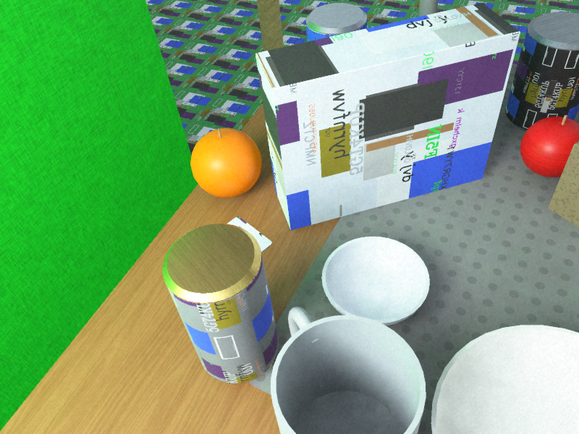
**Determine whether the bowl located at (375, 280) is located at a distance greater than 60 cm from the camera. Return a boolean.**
False

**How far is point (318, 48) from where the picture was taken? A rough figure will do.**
Approximately 42 cm.

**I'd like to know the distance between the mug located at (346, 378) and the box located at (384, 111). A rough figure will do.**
~22 cm

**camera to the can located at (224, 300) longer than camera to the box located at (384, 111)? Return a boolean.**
False

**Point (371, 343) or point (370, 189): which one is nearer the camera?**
Point (371, 343), it seems.

